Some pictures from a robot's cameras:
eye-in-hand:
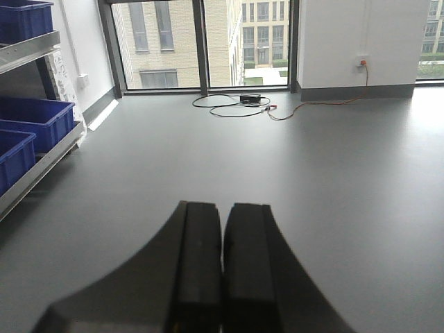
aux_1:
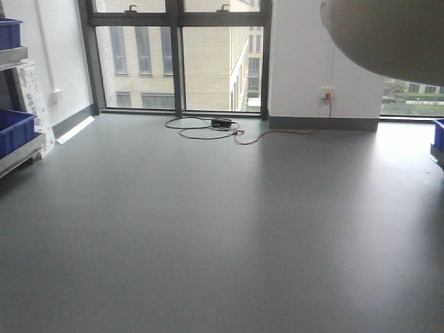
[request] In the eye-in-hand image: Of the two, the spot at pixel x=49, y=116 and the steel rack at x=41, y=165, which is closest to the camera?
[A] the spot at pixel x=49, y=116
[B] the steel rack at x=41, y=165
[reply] [B] the steel rack at x=41, y=165
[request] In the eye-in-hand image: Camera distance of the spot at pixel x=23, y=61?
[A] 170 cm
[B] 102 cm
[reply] [A] 170 cm
